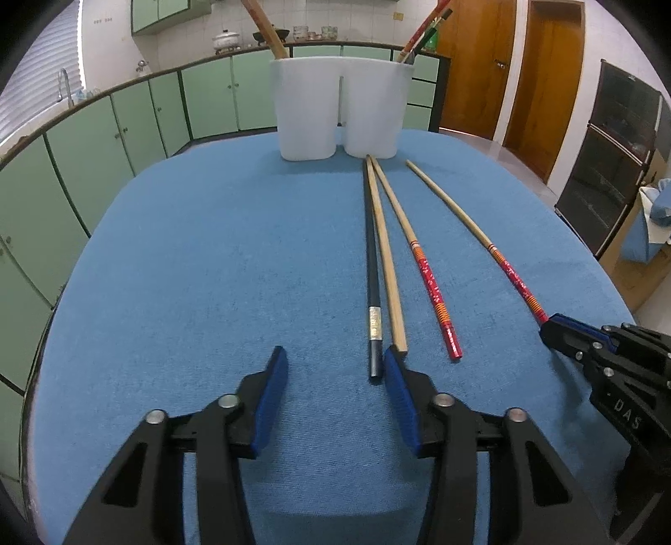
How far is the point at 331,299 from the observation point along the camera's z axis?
0.149 metres

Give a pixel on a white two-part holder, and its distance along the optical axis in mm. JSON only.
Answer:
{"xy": [311, 112], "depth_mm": 215}

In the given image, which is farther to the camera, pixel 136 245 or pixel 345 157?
pixel 345 157

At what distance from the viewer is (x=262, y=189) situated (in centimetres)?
22.6

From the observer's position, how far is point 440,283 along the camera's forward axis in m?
0.159

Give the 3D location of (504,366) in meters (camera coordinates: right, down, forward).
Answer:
(0.099, 0.047, 0.121)

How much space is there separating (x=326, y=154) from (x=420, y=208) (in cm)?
12.7

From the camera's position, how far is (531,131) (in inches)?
64.16

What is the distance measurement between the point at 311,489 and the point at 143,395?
0.333ft

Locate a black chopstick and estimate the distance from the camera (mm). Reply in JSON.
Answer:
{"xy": [371, 285], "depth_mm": 152}

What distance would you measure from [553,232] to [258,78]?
80.91 inches

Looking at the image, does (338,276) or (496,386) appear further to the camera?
(338,276)

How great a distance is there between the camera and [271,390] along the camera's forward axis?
0.090m

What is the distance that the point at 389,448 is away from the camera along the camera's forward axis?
97 millimetres

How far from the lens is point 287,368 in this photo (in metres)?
0.120

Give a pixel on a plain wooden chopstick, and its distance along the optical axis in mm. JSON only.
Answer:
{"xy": [388, 268], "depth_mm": 159}

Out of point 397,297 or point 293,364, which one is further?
point 397,297

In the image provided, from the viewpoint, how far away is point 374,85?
0.197 meters

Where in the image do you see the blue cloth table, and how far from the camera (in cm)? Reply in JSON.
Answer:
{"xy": [210, 273], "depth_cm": 15.9}

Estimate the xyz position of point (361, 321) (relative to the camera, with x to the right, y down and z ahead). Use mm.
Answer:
(15, 20, 140)

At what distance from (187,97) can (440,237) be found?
2297mm
